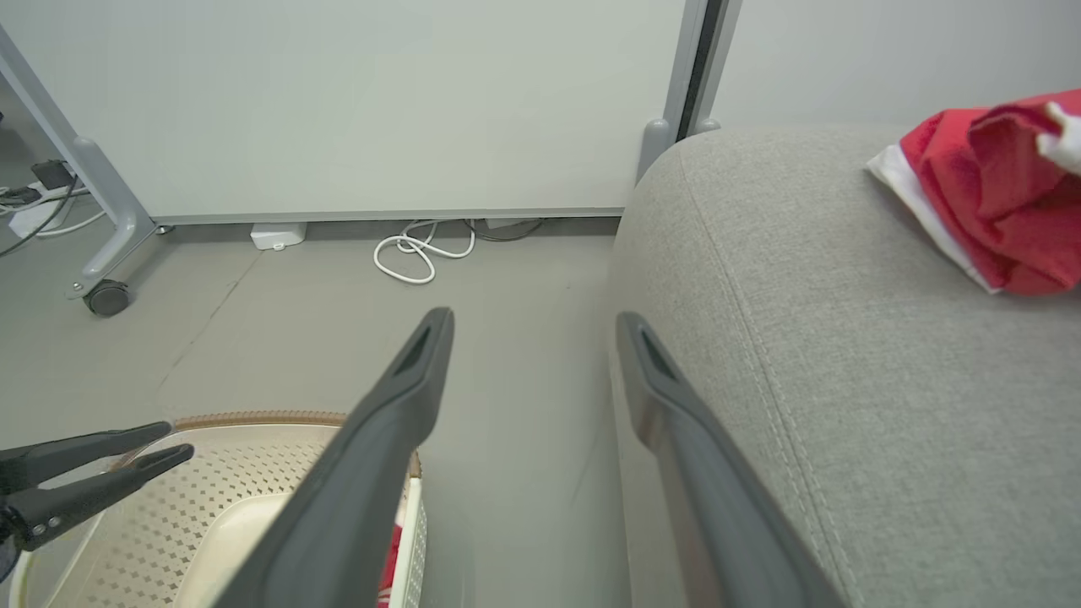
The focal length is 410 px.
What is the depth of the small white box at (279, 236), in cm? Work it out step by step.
Actual size ≈ 9.9 cm
Edges: (251, 237), (305, 236)
Apparent size = √((305 − 251)² + (237 − 236)²) = 54 px
Depth = focal length × actual size / apparent size = 410 × 9.9 / 54 = 75.2 cm
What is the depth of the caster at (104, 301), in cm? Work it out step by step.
Actual size ≈ 6.9 cm
Edges: (92, 312), (126, 284)
Apparent size = √((126 − 92)² + (312 − 284)²) = 44 px
Depth = focal length × actual size / apparent size = 410 × 6.9 / 44 = 64.3 cm
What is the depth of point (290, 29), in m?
0.55
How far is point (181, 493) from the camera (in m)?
0.40
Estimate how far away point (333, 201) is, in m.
0.74
